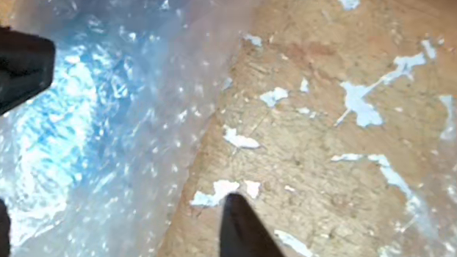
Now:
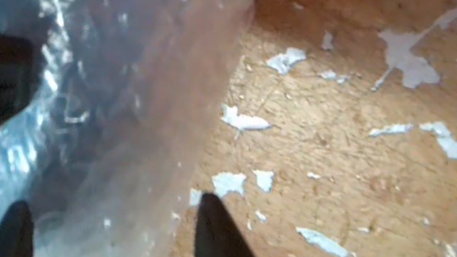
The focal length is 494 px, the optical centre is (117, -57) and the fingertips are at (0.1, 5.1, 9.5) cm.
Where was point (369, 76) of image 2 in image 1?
[332, 115]
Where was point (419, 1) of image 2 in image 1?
[369, 63]
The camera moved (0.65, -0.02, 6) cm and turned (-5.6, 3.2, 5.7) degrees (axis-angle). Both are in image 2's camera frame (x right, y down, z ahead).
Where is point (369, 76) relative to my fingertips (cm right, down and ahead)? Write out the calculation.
Match in image 1: (332, 115)
Lens distortion: small
With the camera's turn undone = (332, 115) rotated by (5.6, -3.2, -5.7) degrees = (308, 40)
Parallax in x = 308 - 369 = -61 px
Pixels from centre = 308 - 117 = 191 px
Depth = (focal length * move right - pixels from centre * move ahead) / parallax = (494 * 0.65 - 191 * 6) / (-61) = (321.1 - 1146) / (-61) = -824.9 / (-61) = 13.5 cm
Right of the camera: about 6.8 cm
Down from the camera: about 3.4 cm
Offset = (right, down, depth) - fingertips = (6.8, 3.4, 13.5) - (0.1, 5.1, 9.5) = (6.7, -1.7, 4.0) cm
Between the fingers? no
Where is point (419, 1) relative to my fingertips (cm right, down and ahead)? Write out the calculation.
Match in image 1: (369, 63)
Lens distortion: small
With the camera's turn undone = (369, 63) rotated by (5.6, -3.2, -5.7) degrees = (339, -13)
Parallax in x = 339 - 419 = -80 px
Pixels from centre = 339 - 117 = 222 px
Depth = (focal length * move right - pixels from centre * move ahead) / parallax = (494 * 0.65 - 222 * 6) / (-80) = (321.1 - 1332) / (-80) = -1010.9 / (-80) = 12.6 cm
Right of the camera = (x - centre x) * depth / focal length = (419 - 117) * 12.6 / 494 = 7.7 cm
Down from the camera = (y - centre y) * depth / focal length = (1 - (-57)) * 12.6 / 494 = 1.5 cm
Offset = (right, down, depth) - fingertips = (7.7, 1.5, 12.6) - (0.1, 5.1, 9.5) = (7.6, -3.6, 3.1) cm
Between the fingers? no
